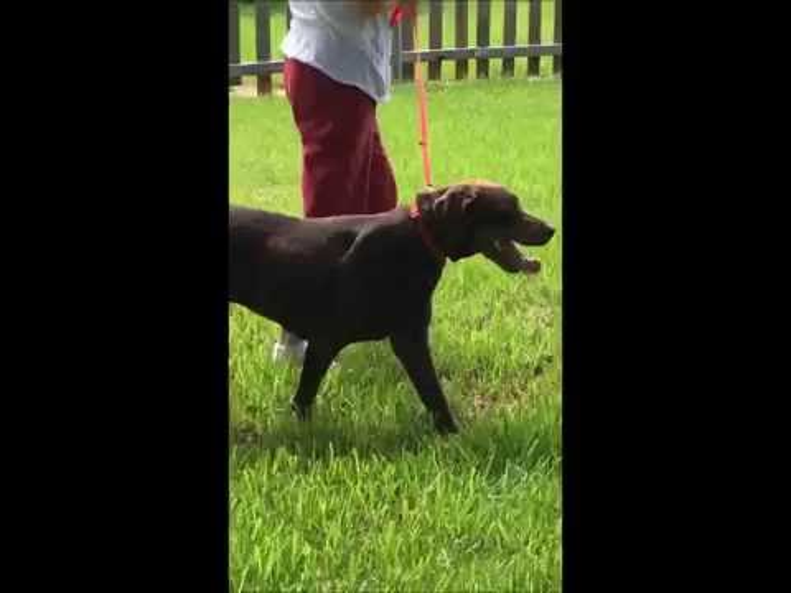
1. Judging from the image, how far is the chocolate labrador retriever at pixel x=371, y=275 from the orange leash at pixel x=422, y=106?
about 46 cm
2. How much distance separates the camera from the orange leash?
about 485 cm
3. The chocolate labrador retriever is how far from the camera?
about 481 cm
4. Would you say pixel x=457, y=76 lies more than 1000 cm from where the camera is?
no
